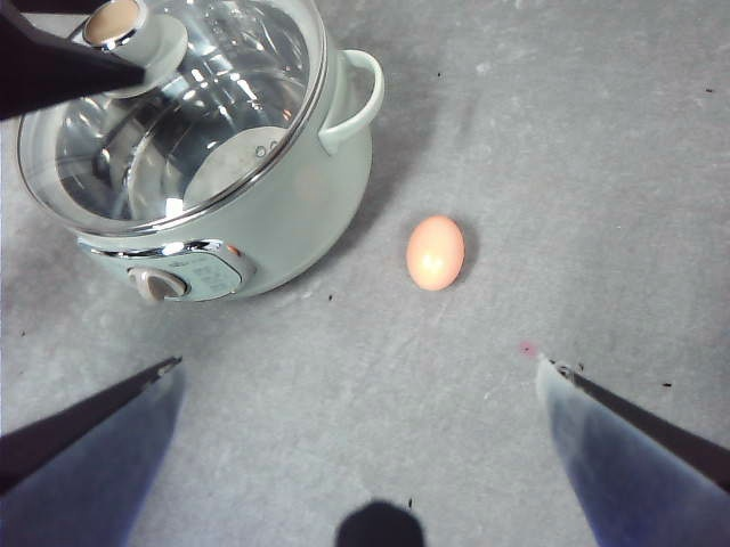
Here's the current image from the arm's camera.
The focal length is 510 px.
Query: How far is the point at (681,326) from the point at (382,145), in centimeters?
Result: 27.6
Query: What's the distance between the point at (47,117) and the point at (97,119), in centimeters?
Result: 3.6
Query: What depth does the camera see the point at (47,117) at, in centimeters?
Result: 39.3
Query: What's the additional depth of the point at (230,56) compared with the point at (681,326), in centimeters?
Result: 7.3
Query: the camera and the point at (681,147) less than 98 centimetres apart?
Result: Yes.
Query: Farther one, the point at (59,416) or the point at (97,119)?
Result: point at (97,119)
